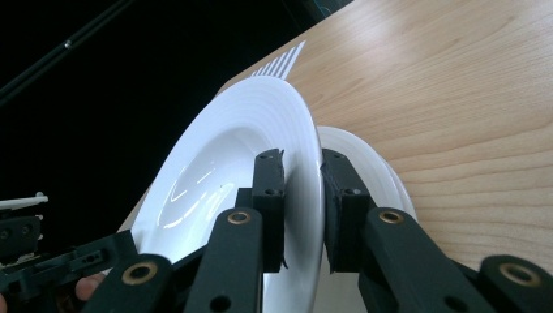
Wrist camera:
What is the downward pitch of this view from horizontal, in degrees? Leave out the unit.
28
